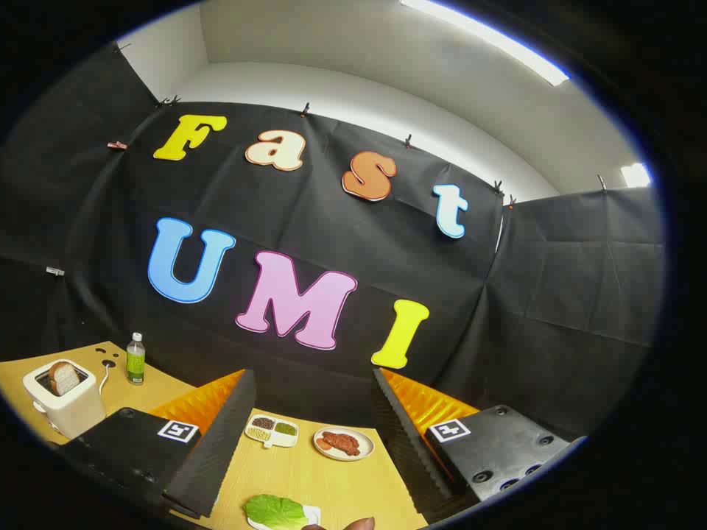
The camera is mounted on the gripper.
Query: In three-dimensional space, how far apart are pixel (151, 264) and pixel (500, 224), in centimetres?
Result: 154.5 cm
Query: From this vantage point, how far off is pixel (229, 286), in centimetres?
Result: 70.9 cm
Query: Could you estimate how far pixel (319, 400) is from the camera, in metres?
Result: 0.730 m
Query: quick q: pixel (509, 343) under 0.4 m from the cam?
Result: no
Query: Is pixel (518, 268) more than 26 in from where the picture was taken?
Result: yes
